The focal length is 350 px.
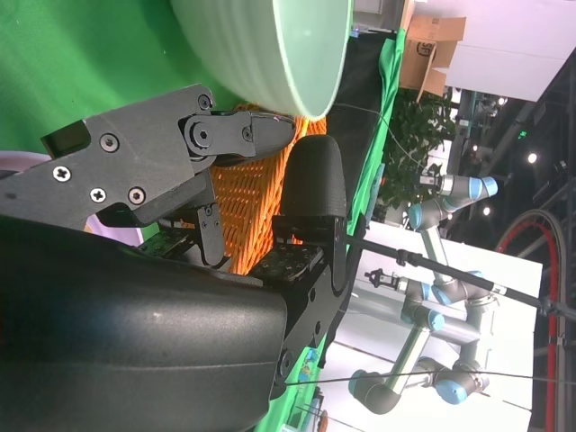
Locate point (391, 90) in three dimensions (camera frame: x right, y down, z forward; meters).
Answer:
(0.308, -0.391, 1.093)

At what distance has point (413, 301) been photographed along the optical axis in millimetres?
1371

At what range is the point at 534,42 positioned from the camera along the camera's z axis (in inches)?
79.64

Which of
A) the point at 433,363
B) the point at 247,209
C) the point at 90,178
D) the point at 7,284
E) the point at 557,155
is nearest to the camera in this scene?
the point at 7,284

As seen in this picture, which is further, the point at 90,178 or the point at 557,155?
the point at 557,155

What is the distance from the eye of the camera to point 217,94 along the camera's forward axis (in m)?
0.332

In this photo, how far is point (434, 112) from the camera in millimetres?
3612

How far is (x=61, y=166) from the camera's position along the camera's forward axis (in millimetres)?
82

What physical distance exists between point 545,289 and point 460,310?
2880mm

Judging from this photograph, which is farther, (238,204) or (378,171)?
(378,171)

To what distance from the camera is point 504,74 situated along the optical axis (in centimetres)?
222.5

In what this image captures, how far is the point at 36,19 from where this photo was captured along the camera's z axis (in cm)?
16.2

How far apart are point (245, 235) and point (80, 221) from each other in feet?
0.579

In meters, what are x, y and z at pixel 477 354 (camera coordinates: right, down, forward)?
(0.743, 0.560, 1.393)

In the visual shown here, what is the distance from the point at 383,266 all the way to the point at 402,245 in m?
0.276

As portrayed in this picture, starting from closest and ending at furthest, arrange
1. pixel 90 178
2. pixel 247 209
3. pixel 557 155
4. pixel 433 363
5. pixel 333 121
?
pixel 90 178
pixel 247 209
pixel 333 121
pixel 433 363
pixel 557 155

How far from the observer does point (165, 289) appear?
2.95 inches

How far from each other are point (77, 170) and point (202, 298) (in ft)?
0.144

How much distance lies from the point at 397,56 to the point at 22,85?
1.185m

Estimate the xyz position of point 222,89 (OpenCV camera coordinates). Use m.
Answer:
(-0.068, -0.122, 0.338)

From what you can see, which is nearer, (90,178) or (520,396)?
(90,178)

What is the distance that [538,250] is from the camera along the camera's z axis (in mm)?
3970

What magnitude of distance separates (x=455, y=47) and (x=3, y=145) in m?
2.304
